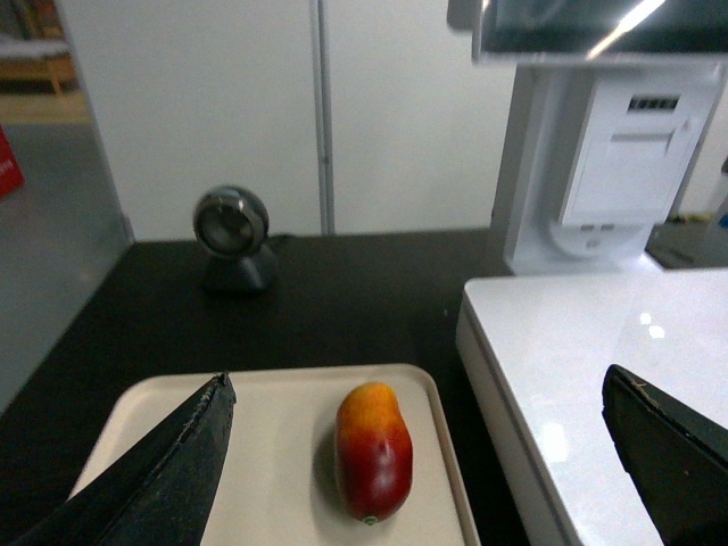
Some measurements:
### How much approach distance remains between the fingertips and the mango located at (373, 448) (inches)? Leave out the unit.
5.8

### Need the left-right offset of the mango located at (373, 448) wrt the fingertips. I need it in inches.
left 0.4

### How much should the hand move up or down, in its own frame, to line up with the mango located at (373, 448) (inches)?
down 7.9

